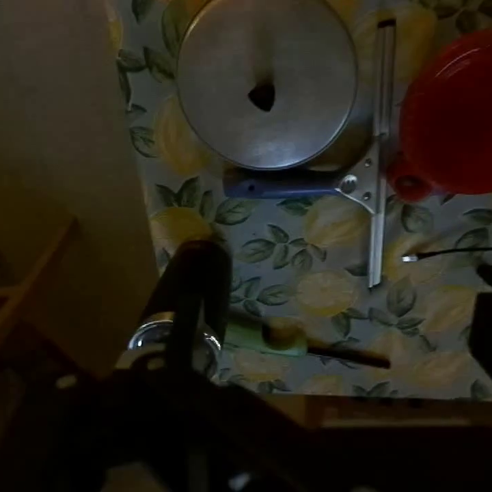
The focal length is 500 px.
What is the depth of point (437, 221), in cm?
55.7
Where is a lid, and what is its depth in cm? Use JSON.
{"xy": [266, 60], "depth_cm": 41.6}
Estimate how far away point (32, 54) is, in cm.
123.3
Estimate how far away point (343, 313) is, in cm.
64.3
